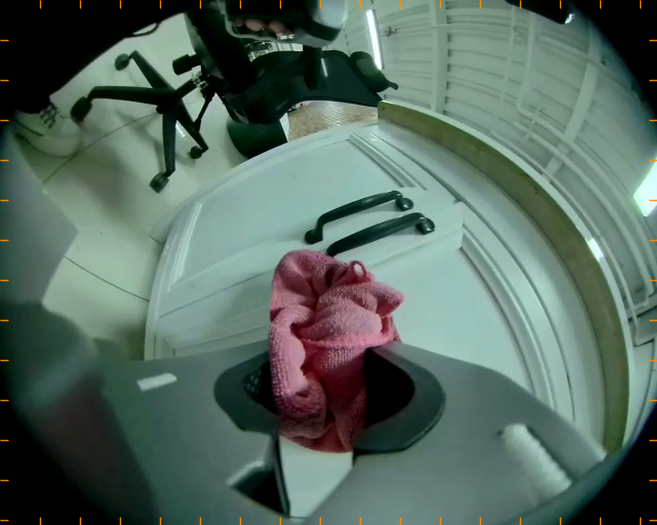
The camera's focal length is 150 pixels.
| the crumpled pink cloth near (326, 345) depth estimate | 2.9 inches |
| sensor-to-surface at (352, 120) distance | 63.1 inches |
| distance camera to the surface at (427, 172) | 7.2 inches |
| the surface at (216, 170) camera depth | 31.2 inches |
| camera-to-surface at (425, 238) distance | 5.1 inches |
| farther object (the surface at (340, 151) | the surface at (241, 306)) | The surface at (340, 151) |
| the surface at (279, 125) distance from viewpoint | 45.7 inches |
